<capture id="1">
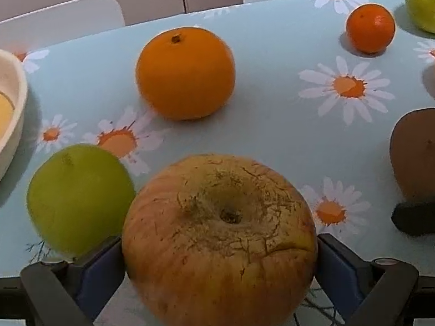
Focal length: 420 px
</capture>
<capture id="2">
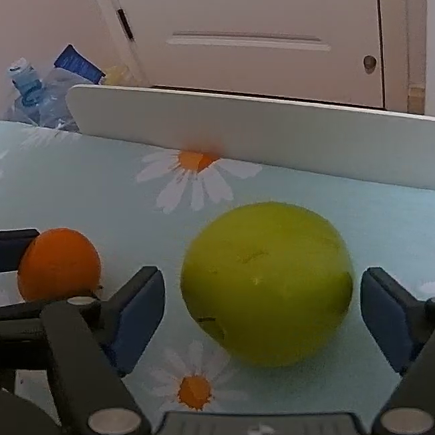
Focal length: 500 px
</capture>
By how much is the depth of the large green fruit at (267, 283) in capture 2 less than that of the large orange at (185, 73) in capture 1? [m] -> 0.095
